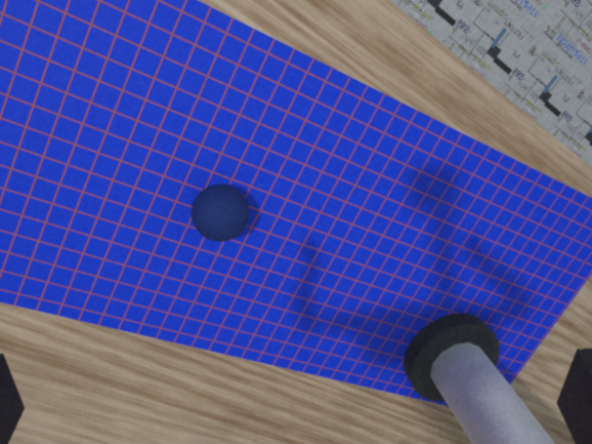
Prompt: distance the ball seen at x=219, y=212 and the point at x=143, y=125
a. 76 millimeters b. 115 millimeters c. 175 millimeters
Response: a. 76 millimeters

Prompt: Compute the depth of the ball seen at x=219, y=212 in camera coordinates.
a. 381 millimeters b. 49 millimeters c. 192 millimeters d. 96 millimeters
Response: a. 381 millimeters

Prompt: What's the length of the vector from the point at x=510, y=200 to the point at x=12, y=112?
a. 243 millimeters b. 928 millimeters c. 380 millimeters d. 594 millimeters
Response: c. 380 millimeters

